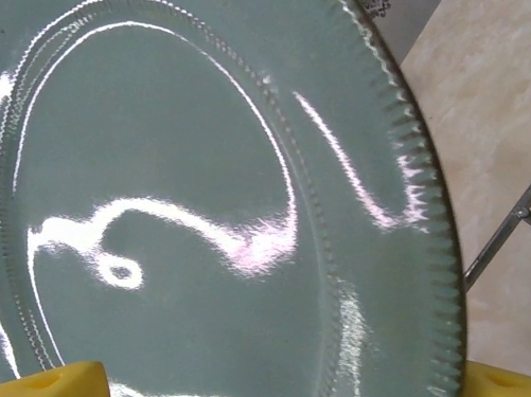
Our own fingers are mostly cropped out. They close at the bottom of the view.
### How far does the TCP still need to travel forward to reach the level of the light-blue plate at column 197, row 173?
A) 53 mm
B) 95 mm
A)

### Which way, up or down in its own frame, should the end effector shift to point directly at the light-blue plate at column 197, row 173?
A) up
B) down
A)

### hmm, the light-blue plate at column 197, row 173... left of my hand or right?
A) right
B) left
B)

